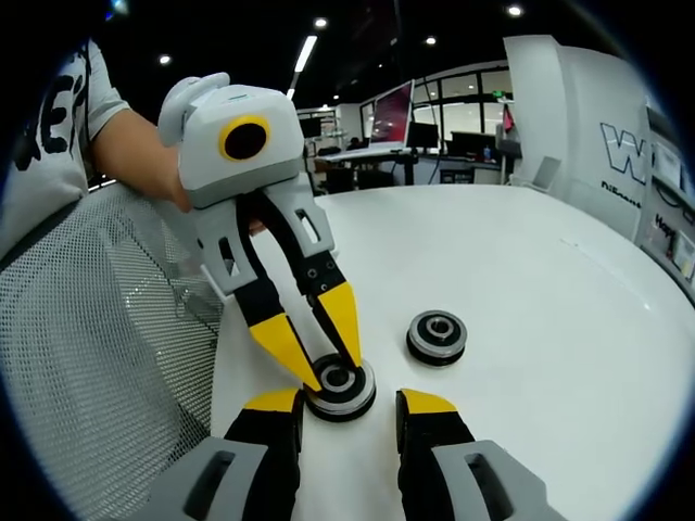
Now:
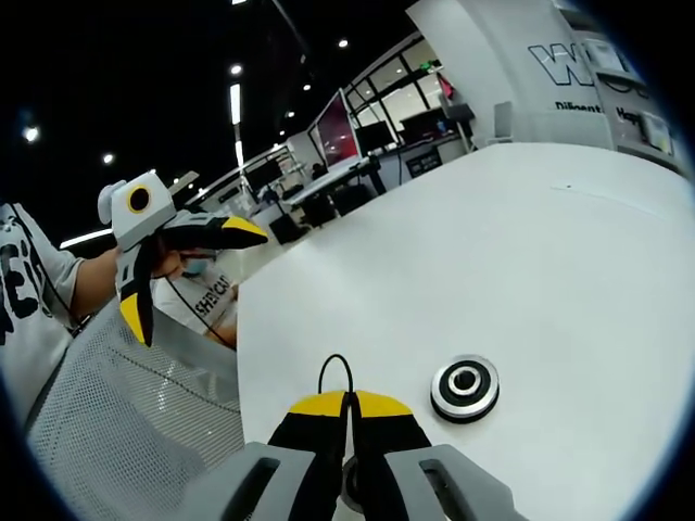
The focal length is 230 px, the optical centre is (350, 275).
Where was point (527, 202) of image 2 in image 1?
[533, 239]
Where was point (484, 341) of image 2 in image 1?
[461, 314]
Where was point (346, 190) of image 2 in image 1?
[374, 172]
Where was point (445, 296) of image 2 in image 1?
[439, 273]
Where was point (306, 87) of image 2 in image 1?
[380, 65]
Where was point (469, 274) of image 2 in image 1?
[464, 266]
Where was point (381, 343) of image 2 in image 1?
[374, 287]
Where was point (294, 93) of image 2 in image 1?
[368, 68]
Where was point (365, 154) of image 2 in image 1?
[408, 146]
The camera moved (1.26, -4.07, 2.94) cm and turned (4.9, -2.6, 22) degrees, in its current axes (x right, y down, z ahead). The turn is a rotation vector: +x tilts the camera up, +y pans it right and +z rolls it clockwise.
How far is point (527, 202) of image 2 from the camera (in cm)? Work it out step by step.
Match in image 1: (533, 239)
Lens distortion: too large to triangulate
Estimated depth ≈ 27.5 cm
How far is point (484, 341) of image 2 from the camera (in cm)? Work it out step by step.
Match in image 1: (461, 314)
Lens distortion: too large to triangulate
Estimated depth ≈ 14.6 cm
